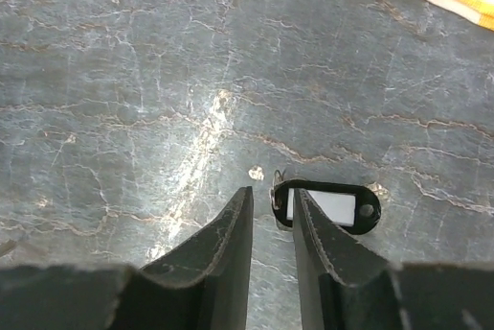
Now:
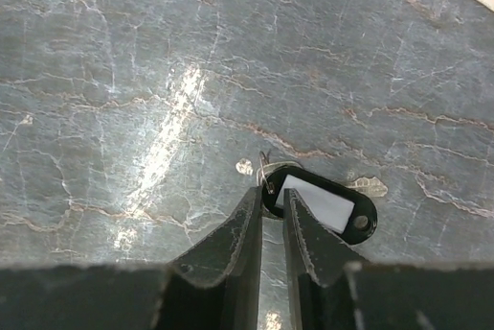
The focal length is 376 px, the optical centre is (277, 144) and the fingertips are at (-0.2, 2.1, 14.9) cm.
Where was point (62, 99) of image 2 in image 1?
[100, 120]
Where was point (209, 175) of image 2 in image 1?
[225, 181]
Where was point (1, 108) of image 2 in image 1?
[50, 130]
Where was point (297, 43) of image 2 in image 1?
[298, 62]
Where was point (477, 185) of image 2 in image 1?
[470, 183]
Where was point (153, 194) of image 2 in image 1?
[177, 199]
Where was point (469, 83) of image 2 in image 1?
[457, 89]
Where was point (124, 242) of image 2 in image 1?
[153, 243]
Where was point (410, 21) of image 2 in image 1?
[399, 37]
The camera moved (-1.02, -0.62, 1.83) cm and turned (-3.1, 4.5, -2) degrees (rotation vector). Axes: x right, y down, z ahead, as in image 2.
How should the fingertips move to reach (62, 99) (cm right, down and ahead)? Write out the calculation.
Match in image 1: (100, 120)
Lens distortion: small
Without the rotation = (100, 120) rotated by (3.1, -4.5, 2) degrees = (63, 91)
Disparity in y = 91 - 99 = -8 px, too small to triangulate
Depth by eye ~ 16.1 cm
Right of the camera = (x - centre x) * depth / focal length = (62 - 277) * 16.1 / 376 = -9.2 cm
Down from the camera = (y - centre y) * depth / focal length = (99 - 144) * 16.1 / 376 = -1.9 cm
Offset = (right, down, depth) - fingertips = (-9.2, -1.9, 16.1) - (-0.2, 2.1, 14.9) = (-9.0, -4.0, 1.2) cm
If I closed now, would that point be between the fingertips? no
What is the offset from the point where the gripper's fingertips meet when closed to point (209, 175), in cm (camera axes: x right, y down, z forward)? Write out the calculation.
Match in image 1: (225, 181)
Lens distortion: small
Without the rotation = (225, 181) rotated by (3.1, -4.5, 2) degrees = (194, 159)
Disparity in y = 159 - 175 = -16 px
Pixels from centre = 159 - 144 = 15 px
Depth = (focal length * move down - pixels from centre * move ahead) / disparity = (376 * (-0.62) - 15 * 1.83) / (-16) = (-233.12 - 27.45) / (-16) = -260.57 / (-16) = 16.3 cm
Right of the camera = (x - centre x) * depth / focal length = (209 - 277) * 16.3 / 376 = -2.9 cm
Down from the camera = (y - centre y) * depth / focal length = (175 - 144) * 16.3 / 376 = 1.3 cm
Offset = (right, down, depth) - fingertips = (-2.9, 1.3, 16.3) - (-0.2, 2.1, 14.9) = (-2.7, -0.8, 1.4) cm
If I closed now, would that point be between the fingertips? maybe
